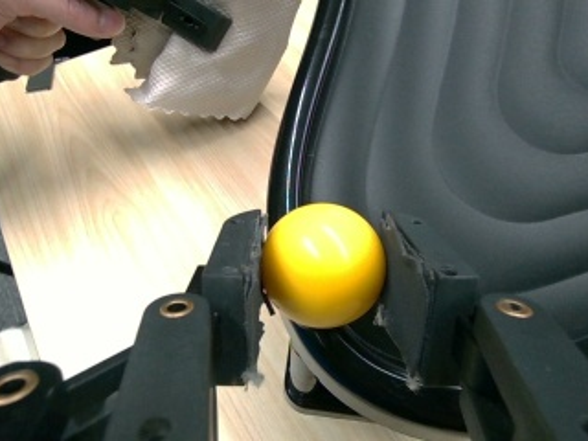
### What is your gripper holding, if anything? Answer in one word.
Ball

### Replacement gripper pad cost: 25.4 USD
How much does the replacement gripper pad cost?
25.4 USD

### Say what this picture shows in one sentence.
A black gripper holds a shiny yellow ball beside a dark, ridged surface with a glossy black rim, while a hand and a pale cloth appear in the upper left.

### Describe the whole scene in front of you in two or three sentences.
A glossy yellow ball is held between two dark gripper jaws, above the rim of a black object with a grey, ridged surface. To the left is a light wood-grain surface. At the top left, part of a hand is visible near a black device and a pale textured cloth.

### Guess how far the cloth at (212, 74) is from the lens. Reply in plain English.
It's 27.2 centimetres away.

